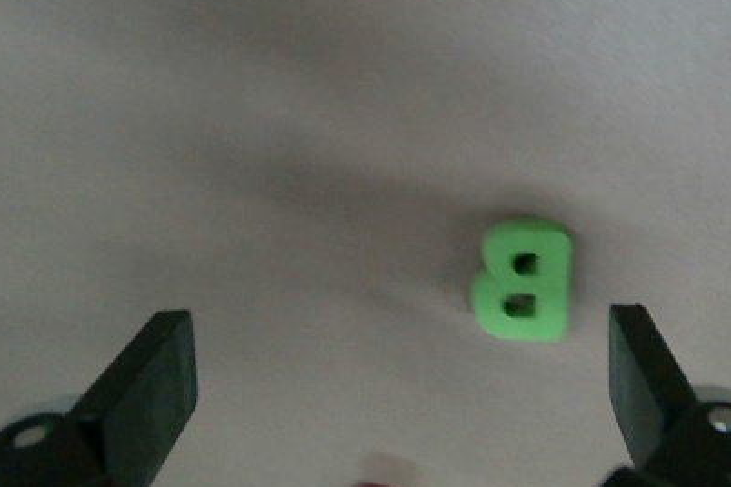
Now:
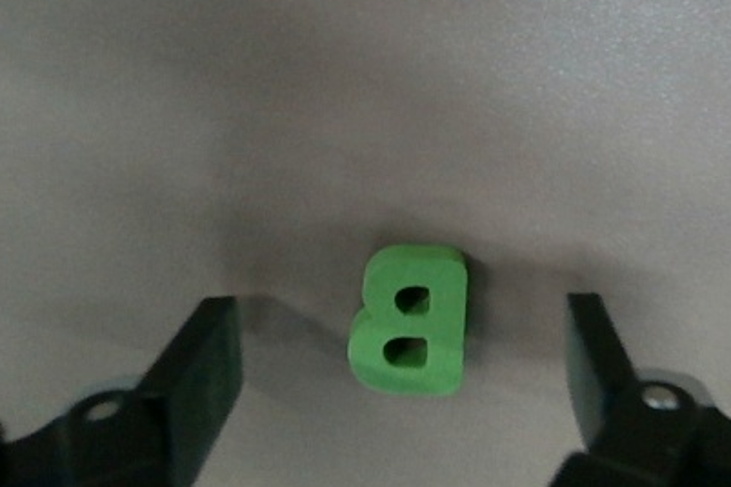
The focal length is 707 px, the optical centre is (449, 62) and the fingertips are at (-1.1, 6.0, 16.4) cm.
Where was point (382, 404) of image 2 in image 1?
[500, 346]
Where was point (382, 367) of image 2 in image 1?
[500, 318]
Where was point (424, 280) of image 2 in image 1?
[534, 248]
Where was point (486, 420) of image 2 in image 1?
[591, 360]
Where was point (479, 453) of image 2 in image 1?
[580, 389]
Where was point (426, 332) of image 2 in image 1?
[536, 289]
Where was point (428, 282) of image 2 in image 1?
[537, 249]
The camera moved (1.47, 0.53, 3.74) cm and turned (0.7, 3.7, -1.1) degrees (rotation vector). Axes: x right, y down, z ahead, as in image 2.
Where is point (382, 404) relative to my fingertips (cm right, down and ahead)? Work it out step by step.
Match in image 1: (500, 346)
Lens distortion: small
With the camera's turn undone = (500, 346) rotated by (-0.7, -3.7, 1.1) degrees = (449, 356)
Shift in x = 449 - 382 = 67 px
Pixels from centre = 449 - 449 = 0 px
Depth = (focal length · move right - pixels from centre · move ahead) / shift = (707 · 1.47 - 0 · 3.74) / 67 = (1039.29 - 0) / 67 = 1039.29 / 67 = 15.5 cm
Right of the camera = (x - centre x) · depth / focal length = (382 - 449) · 15.5 / 707 = -1.5 cm
Down from the camera = (y - centre y) · depth / focal length = (404 - 62) · 15.5 / 707 = 7.5 cm
From the fingertips = (right, down, depth) - fingertips = (-1.5, 7.5, 15.5) - (-1.1, 6.0, 16.4) = (-0.4, 1.5, -0.9) cm
Between the fingers? maybe
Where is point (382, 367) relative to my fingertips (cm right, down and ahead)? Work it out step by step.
Match in image 1: (500, 318)
Lens distortion: small
With the camera's turn undone = (500, 318) rotated by (-0.7, -3.7, 1.1) degrees = (449, 328)
Shift in x = 449 - 382 = 67 px
Pixels from centre = 449 - 449 = 0 px
Depth = (focal length · move right - pixels from centre · move ahead) / shift = (707 · 1.47 - 0 · 3.74) / 67 = (1039.29 - 0) / 67 = 1039.29 / 67 = 15.5 cm
Right of the camera = (x - centre x) · depth / focal length = (382 - 449) · 15.5 / 707 = -1.5 cm
Down from the camera = (y - centre y) · depth / focal length = (367 - 62) · 15.5 / 707 = 6.7 cm
From the fingertips = (right, down, depth) - fingertips = (-1.5, 6.7, 15.5) - (-1.1, 6.0, 16.4) = (-0.4, 0.7, -0.9) cm
Between the fingers? yes
